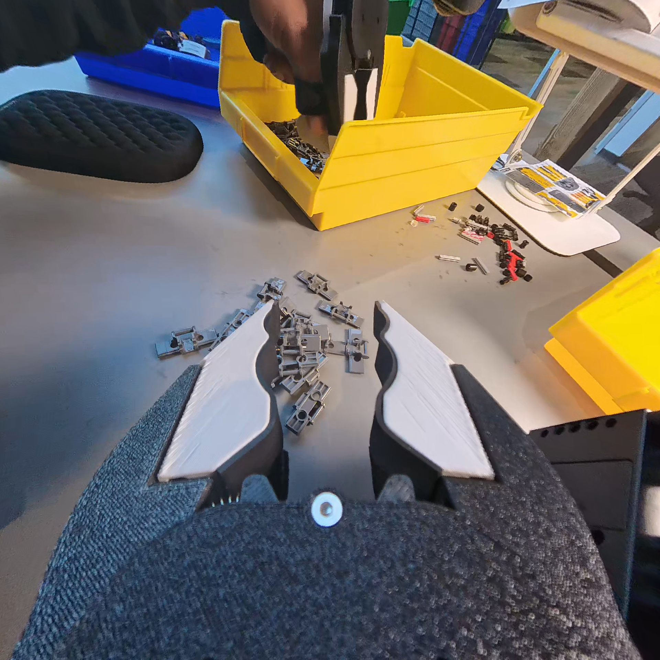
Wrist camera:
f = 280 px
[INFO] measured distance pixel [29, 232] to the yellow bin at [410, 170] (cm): 33.2
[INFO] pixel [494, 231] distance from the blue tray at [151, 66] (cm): 47.0
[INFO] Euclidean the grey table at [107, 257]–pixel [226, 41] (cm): 24.6
